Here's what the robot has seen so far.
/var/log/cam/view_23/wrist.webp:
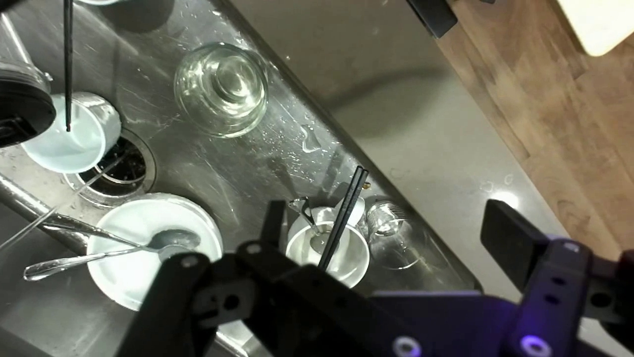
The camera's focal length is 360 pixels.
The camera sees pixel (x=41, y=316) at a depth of 42cm.
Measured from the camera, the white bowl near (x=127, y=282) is 49cm away.
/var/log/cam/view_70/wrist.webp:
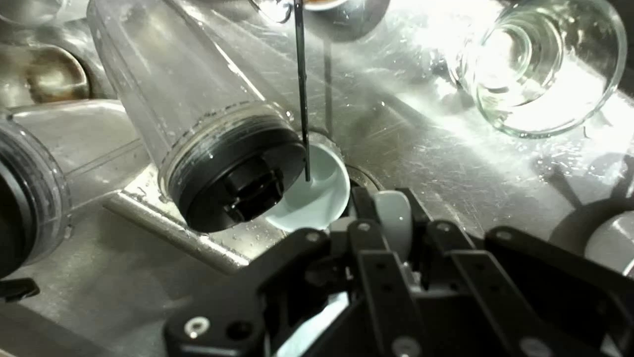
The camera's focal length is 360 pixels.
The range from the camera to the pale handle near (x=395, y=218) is 14cm.
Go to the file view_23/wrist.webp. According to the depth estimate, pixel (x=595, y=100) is 125cm from the camera.
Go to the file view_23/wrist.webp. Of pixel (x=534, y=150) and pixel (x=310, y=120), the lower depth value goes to pixel (x=310, y=120).
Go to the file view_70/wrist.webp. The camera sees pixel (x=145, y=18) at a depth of 28cm.
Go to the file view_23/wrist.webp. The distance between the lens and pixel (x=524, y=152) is 131cm.
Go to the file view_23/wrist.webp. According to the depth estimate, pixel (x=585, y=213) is 141cm from the camera.
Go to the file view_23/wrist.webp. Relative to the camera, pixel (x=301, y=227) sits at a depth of 46cm.
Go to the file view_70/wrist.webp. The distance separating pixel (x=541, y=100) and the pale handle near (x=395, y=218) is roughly 19cm.
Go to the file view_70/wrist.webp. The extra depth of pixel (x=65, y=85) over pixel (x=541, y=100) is 10cm.
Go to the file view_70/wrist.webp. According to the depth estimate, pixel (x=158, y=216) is 40cm from the camera.
